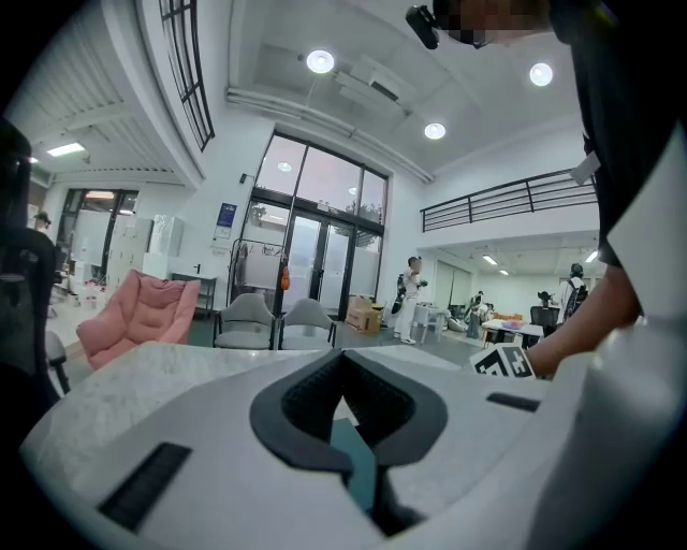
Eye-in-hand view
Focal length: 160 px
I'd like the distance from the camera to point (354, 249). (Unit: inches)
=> approx. 166.0 in
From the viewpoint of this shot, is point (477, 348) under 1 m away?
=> no
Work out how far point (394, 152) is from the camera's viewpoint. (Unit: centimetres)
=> approx. 391.4 cm
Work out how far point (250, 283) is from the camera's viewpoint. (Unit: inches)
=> approx. 118.8 in
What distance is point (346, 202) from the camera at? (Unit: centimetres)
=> approx. 411.4 cm
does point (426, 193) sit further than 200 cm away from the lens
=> yes
